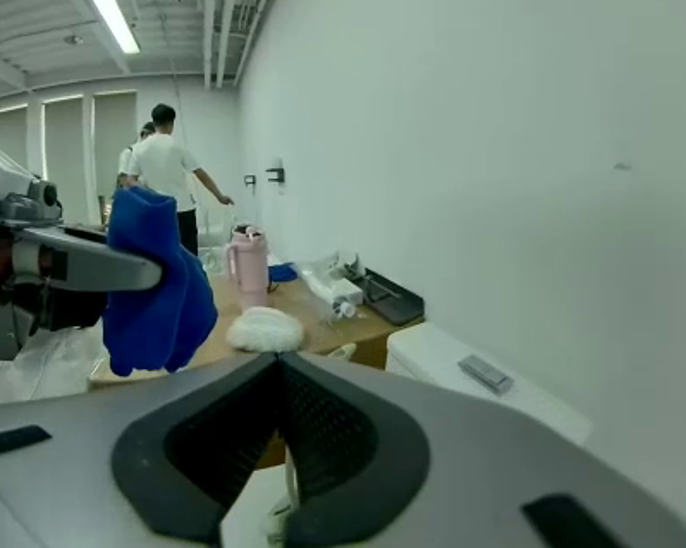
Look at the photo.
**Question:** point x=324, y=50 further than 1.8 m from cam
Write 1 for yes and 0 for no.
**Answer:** 0

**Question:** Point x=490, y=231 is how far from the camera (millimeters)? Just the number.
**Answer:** 533

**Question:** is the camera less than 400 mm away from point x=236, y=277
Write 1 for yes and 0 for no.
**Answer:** 0

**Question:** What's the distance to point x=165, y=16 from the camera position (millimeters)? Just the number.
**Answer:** 1534

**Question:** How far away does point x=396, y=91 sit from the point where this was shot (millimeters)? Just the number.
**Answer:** 658

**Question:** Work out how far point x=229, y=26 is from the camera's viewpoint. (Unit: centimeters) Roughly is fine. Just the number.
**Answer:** 164

